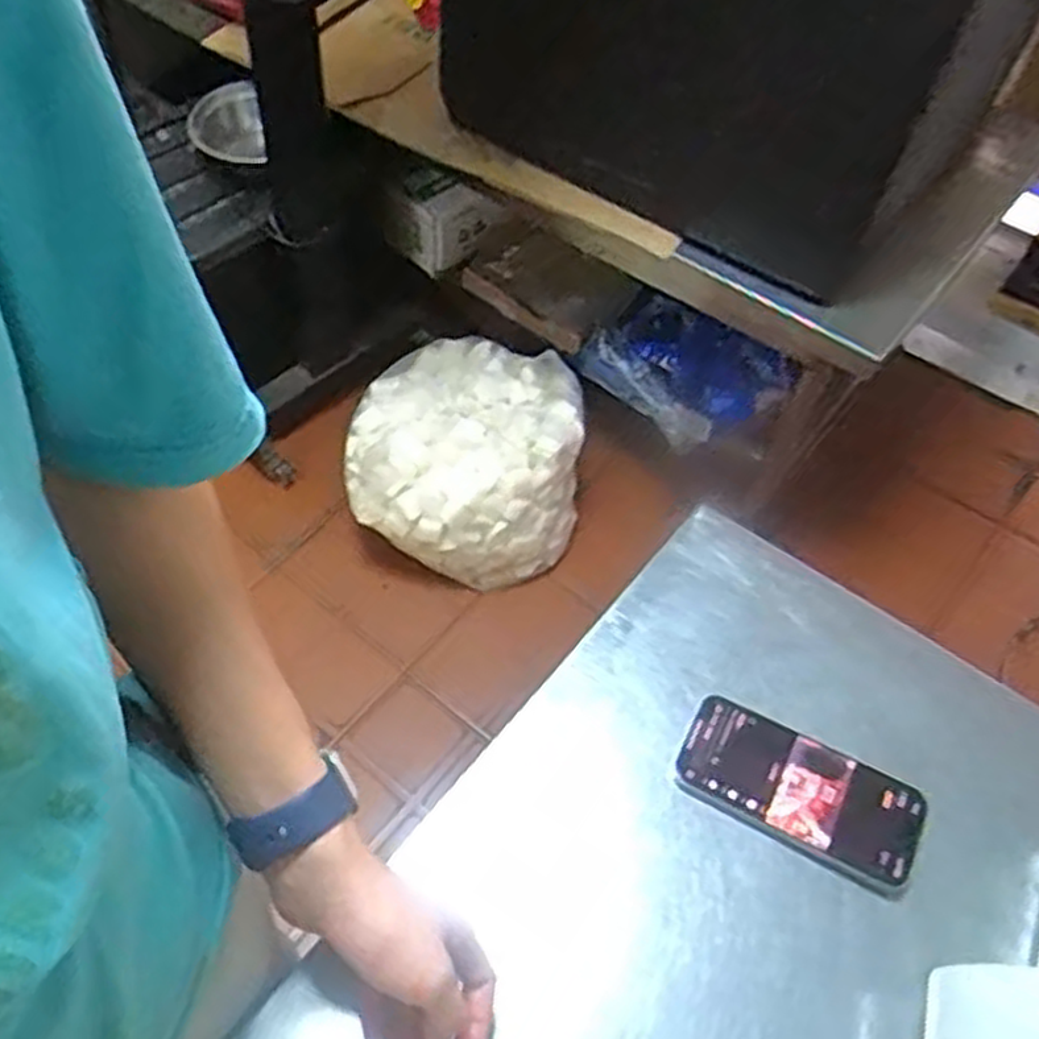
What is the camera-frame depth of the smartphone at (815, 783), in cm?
58.9
